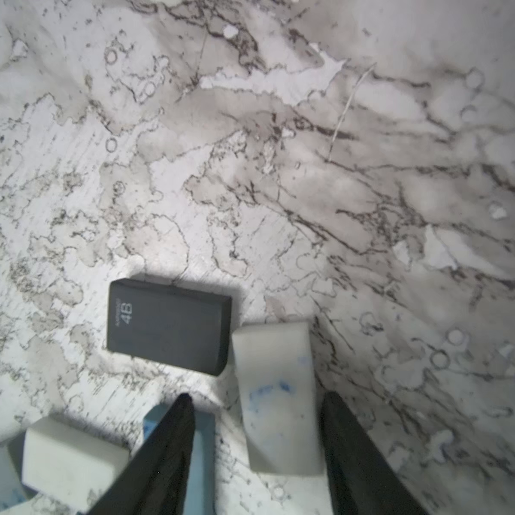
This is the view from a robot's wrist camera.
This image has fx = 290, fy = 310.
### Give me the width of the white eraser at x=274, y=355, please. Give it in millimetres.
25 millimetres.

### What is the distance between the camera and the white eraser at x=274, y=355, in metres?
0.092 metres.

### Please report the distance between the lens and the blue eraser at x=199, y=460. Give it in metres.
0.102 metres.

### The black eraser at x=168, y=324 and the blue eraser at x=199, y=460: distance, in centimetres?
4.6 centimetres.

